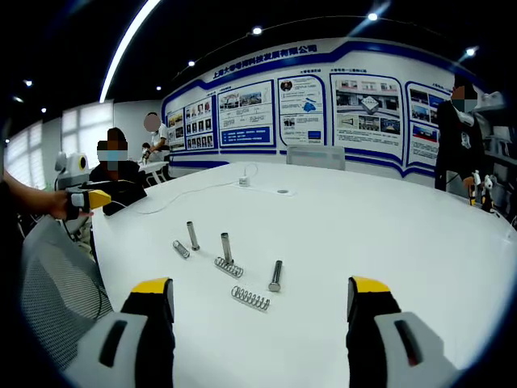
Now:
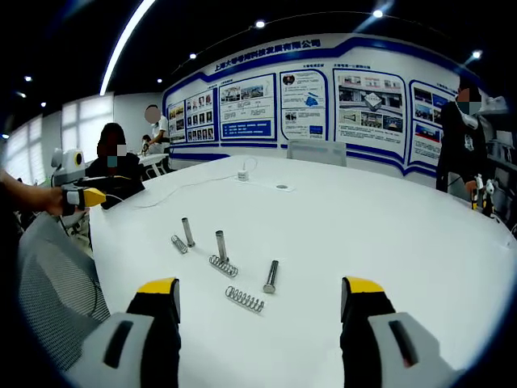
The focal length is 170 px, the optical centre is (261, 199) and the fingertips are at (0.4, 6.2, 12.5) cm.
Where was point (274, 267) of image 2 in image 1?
[279, 266]
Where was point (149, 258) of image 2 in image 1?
[153, 262]
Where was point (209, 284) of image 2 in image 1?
[214, 285]
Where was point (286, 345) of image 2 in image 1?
[292, 342]
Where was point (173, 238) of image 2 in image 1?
[174, 243]
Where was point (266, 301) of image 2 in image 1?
[272, 300]
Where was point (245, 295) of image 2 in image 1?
[250, 294]
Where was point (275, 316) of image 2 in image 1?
[280, 314]
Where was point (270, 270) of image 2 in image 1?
[274, 270]
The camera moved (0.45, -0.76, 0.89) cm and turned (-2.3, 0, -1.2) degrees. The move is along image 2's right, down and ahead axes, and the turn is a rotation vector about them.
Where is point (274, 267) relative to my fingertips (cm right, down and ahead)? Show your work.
Match in image 1: (279, 266)
Lens distortion: small
With the camera's turn undone = (279, 266) rotated by (2.3, 0, 1.2) degrees = (277, 259)
Shift in y = 259 − 267 = -8 px, too small to triangulate
Estimated depth ≈ 23.7 cm
Right of the camera ≈ 2.0 cm
Down from the camera ≈ 9.9 cm
Offset = (right, down, depth) − fingertips = (2.0, 9.9, 23.7) − (0.4, 6.2, 12.5) = (1.6, 3.7, 11.2) cm
Between the fingers? no
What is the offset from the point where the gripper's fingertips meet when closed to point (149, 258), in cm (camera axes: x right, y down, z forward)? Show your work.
Match in image 1: (153, 262)
Lens distortion: too large to triangulate
Estimated depth ≈ 25.5 cm
Right of the camera ≈ -20.9 cm
Down from the camera ≈ 10.9 cm
Offset = (right, down, depth) − fingertips = (-20.9, 10.9, 25.5) − (0.4, 6.2, 12.5) = (-21.3, 4.7, 13.0) cm
Between the fingers? no
